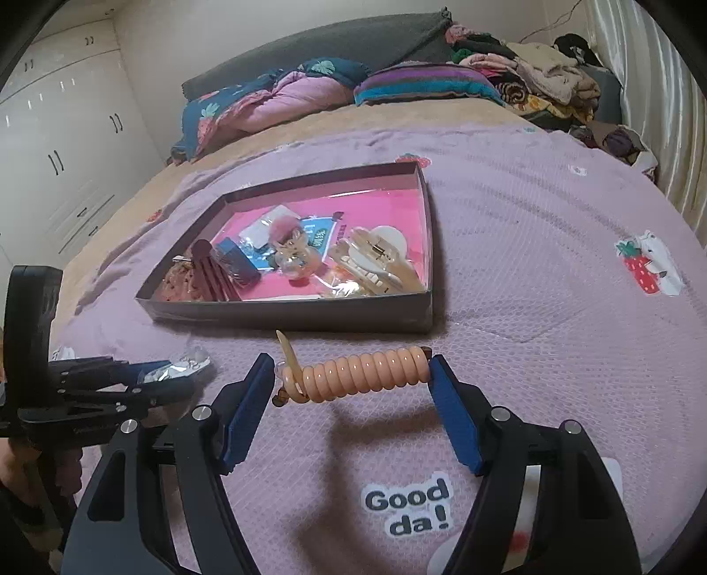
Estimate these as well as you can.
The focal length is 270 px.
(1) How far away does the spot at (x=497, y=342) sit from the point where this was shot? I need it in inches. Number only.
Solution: 6.2
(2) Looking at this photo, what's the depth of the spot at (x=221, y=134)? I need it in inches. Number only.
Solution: 42.3
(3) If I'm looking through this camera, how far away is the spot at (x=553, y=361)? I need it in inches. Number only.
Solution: 5.4
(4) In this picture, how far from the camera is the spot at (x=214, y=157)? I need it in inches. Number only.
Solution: 38.4
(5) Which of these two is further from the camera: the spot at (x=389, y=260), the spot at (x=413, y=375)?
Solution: spot at (x=389, y=260)
